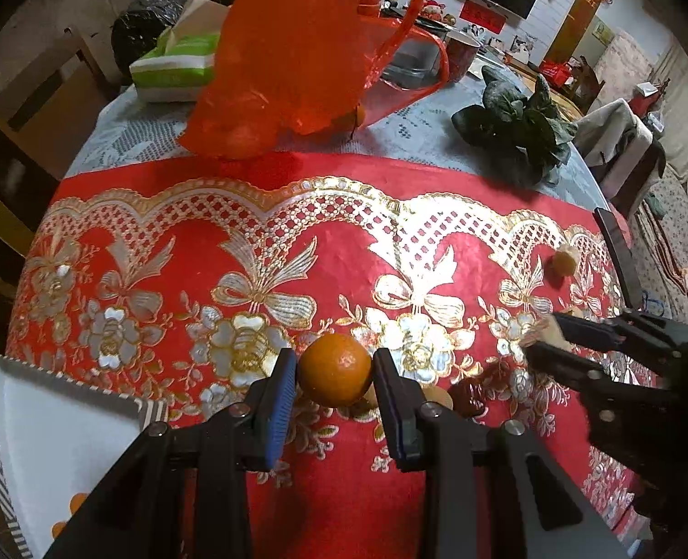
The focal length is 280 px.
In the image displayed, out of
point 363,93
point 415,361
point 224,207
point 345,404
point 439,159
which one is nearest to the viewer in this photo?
point 345,404

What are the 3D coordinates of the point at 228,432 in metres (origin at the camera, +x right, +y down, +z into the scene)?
(-0.031, 0.042, 0.064)

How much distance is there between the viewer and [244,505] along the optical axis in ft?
0.143

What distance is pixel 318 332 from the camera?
0.557 feet

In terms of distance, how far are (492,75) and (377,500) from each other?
428 mm

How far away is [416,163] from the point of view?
24.6cm

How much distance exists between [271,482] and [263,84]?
26.1cm

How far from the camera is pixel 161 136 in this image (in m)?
0.226

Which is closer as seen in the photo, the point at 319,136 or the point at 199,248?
the point at 199,248

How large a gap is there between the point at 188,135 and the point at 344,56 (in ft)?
0.456

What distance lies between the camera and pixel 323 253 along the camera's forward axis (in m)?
0.191

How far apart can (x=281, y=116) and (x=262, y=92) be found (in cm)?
2.7

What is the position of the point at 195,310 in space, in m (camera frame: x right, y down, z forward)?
(-0.096, 0.020, 0.162)

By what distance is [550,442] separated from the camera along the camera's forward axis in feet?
0.515

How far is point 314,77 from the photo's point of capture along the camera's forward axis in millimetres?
142

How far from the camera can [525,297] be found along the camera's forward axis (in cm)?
20.5

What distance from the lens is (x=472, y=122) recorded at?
0.272 metres

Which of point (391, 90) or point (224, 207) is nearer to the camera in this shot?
point (224, 207)

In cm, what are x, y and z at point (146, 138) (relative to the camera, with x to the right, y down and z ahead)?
(-21.6, -15.7, 22.3)

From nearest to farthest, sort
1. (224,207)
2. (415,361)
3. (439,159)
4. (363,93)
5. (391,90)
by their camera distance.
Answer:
1. (363,93)
2. (415,361)
3. (224,207)
4. (391,90)
5. (439,159)

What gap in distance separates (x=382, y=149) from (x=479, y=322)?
0.598 feet

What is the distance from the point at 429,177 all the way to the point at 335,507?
269 mm

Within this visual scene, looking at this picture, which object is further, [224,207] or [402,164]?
[402,164]
